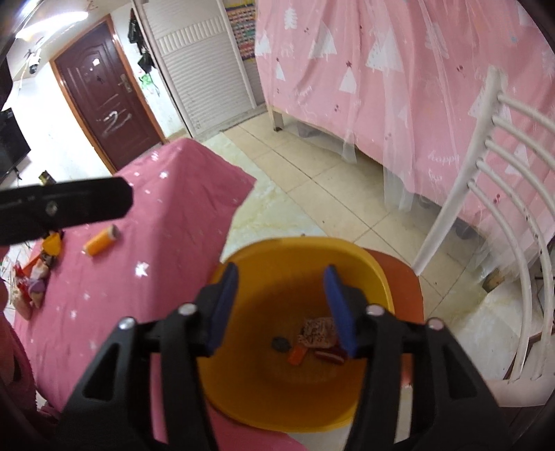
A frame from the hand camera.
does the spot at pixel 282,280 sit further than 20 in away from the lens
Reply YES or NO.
NO
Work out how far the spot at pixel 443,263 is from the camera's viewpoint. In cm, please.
76.7
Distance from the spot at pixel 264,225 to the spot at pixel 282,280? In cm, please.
84.0
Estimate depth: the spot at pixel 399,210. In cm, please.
100.7
